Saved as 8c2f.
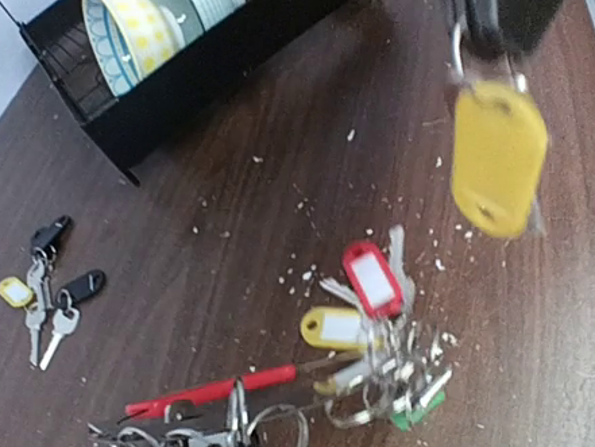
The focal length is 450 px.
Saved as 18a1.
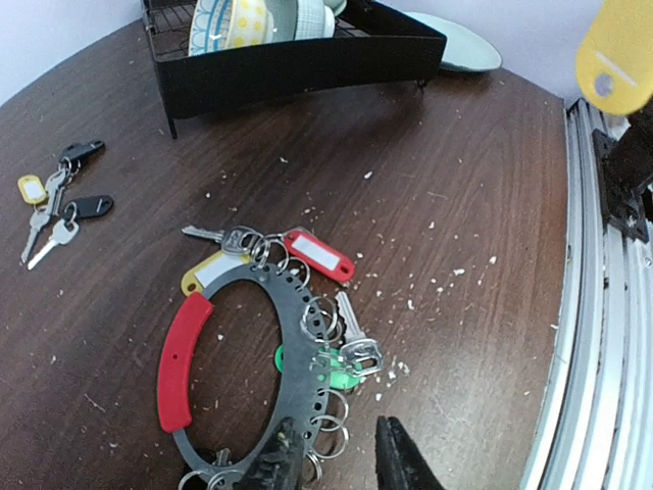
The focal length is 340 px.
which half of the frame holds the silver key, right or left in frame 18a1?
left
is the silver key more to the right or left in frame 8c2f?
left
